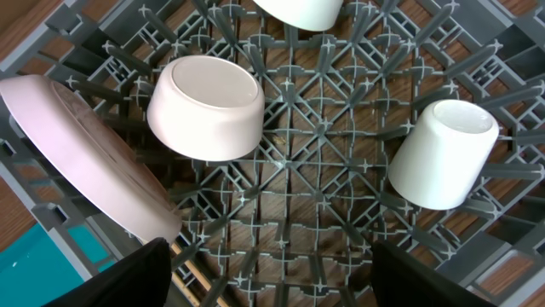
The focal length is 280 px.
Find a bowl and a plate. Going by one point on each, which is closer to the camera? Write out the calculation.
Bowl: pixel (209, 106), depth ≈ 23.1 cm
Plate: pixel (77, 153), depth ≈ 16.5 cm
Compare the depths: 16.5 < 23.1
Closer: plate
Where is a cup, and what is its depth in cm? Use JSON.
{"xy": [443, 153], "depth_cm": 22.8}
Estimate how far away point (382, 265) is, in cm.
8.7
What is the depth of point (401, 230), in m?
0.315
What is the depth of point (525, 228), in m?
0.270
